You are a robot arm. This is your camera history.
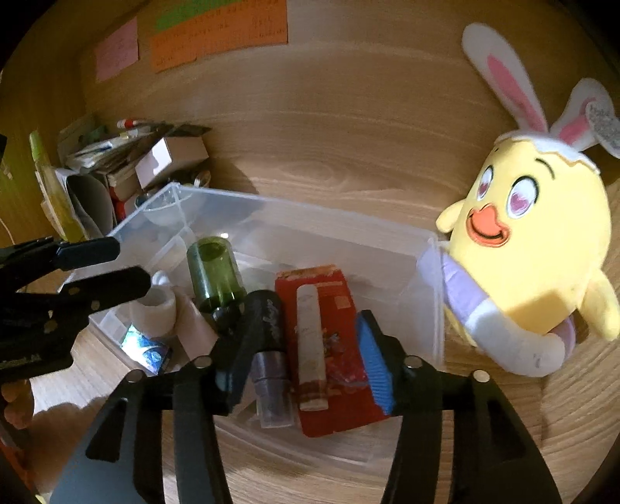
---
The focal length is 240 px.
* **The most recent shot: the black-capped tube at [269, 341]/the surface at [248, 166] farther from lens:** The surface at [248, 166].
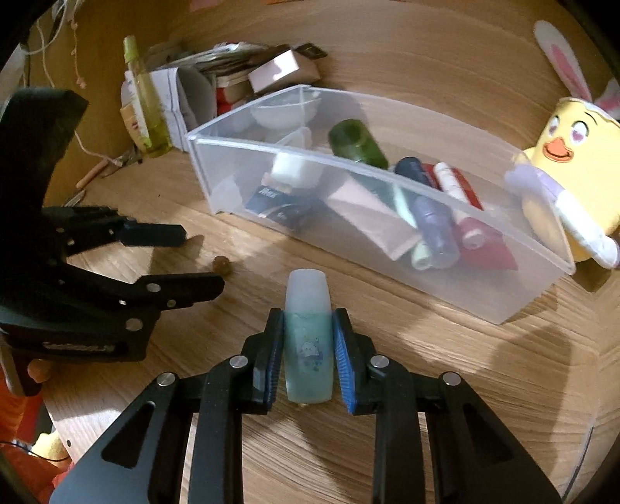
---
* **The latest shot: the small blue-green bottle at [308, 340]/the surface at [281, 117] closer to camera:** The small blue-green bottle at [308, 340].
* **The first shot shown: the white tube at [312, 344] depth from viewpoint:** 135 mm.
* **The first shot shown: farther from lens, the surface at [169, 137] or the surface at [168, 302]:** The surface at [169, 137].
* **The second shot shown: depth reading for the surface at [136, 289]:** 93 mm.
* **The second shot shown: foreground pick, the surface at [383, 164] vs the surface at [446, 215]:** The surface at [446, 215].
